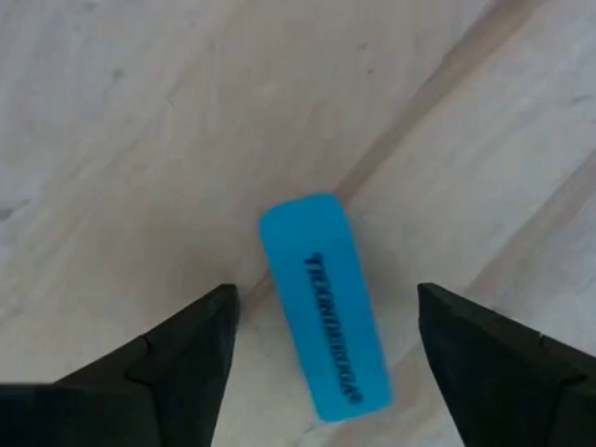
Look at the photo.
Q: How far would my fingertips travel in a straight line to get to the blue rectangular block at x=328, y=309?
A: 0.4 cm.
